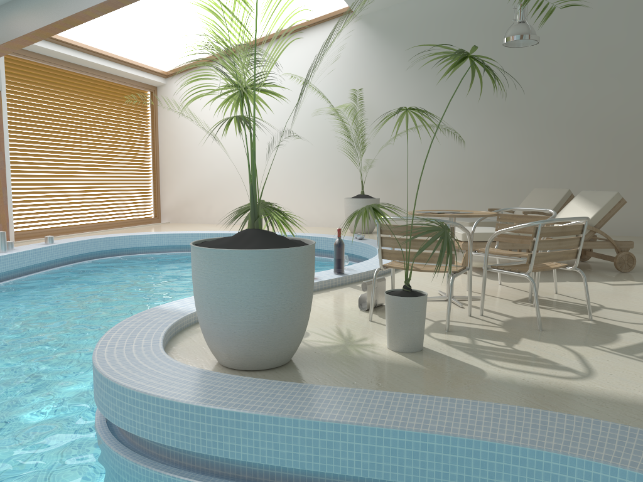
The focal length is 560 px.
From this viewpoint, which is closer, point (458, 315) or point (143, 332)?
point (143, 332)

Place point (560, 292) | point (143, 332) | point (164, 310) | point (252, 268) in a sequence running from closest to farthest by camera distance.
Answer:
point (252, 268) < point (143, 332) < point (164, 310) < point (560, 292)

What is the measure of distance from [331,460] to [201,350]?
133 cm

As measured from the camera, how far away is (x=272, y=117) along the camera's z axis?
1159 cm

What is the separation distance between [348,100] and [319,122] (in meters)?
0.73

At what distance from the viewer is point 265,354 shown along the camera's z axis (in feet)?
9.15

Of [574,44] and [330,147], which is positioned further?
[330,147]

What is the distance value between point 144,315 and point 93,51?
25.5 ft

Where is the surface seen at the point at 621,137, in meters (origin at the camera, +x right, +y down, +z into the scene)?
(5.27, -1.83, 9.78)

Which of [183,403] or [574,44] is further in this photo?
[574,44]

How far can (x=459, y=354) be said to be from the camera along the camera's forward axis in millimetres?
3142

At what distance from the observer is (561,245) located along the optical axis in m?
3.81

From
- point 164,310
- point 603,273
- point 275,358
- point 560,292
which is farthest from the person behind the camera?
point 603,273

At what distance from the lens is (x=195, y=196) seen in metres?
12.3

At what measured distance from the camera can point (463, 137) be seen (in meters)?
10.5

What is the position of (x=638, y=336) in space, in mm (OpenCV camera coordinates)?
(1994, 603, 3506)

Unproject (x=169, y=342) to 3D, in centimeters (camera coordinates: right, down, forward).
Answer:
(-91, 61, 334)

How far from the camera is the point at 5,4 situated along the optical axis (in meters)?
7.24

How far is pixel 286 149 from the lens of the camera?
1157 cm

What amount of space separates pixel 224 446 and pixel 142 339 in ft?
3.73

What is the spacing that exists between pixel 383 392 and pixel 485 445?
528 millimetres

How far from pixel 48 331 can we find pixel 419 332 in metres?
3.12

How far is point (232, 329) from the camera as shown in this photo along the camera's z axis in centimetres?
272
